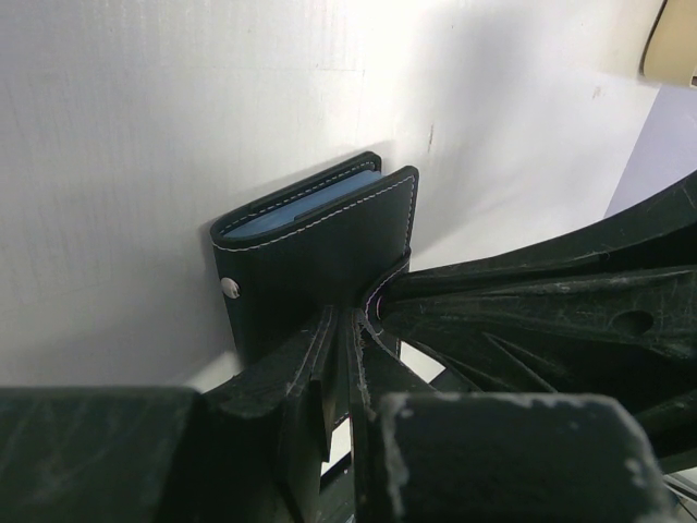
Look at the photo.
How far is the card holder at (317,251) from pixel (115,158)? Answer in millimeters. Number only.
60
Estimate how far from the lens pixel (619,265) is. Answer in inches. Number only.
5.4
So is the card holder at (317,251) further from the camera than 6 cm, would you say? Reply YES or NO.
YES.
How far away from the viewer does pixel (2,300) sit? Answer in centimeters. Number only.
8.8
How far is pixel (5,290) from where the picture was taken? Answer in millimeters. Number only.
88
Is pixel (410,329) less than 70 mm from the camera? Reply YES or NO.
NO.
